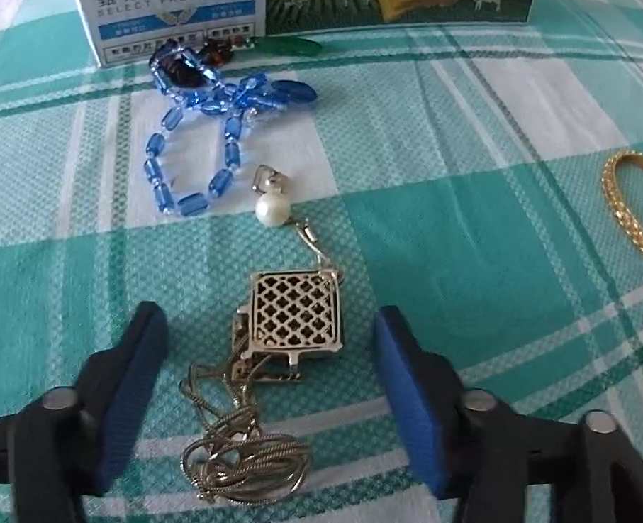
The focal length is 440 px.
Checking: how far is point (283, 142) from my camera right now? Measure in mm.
About 165 mm
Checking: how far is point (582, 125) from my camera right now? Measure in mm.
About 196 mm
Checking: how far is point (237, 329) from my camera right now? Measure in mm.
About 123 mm
